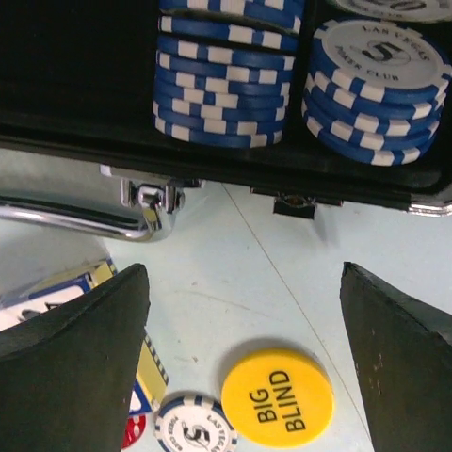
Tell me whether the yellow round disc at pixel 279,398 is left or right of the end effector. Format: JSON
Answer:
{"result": "right"}
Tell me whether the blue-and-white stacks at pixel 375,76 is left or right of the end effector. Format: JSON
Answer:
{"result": "right"}
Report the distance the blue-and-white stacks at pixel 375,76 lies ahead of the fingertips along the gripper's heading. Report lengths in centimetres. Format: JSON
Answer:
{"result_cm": 1.5}
